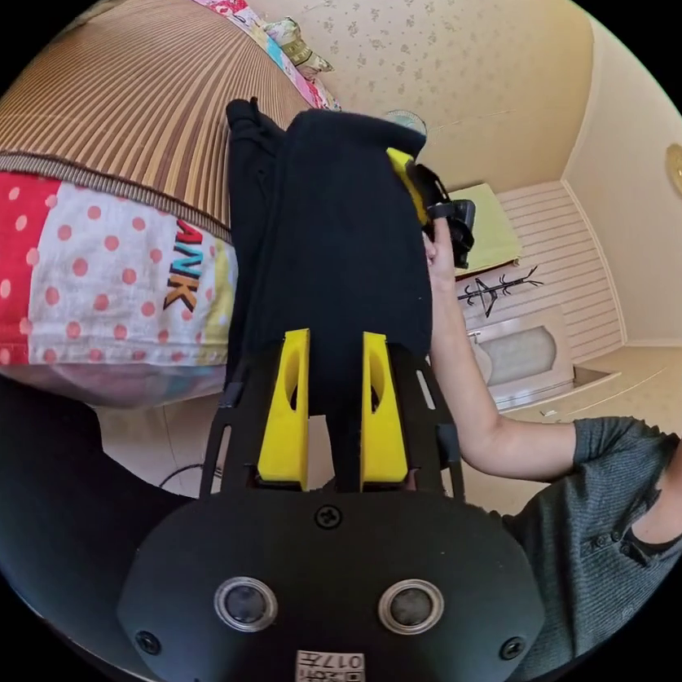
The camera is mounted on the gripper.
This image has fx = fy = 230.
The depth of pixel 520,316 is 2.08 meters.
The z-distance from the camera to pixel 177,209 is 0.12 meters.
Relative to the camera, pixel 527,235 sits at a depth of 1.92 meters.
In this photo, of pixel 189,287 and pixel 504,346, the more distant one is pixel 504,346.
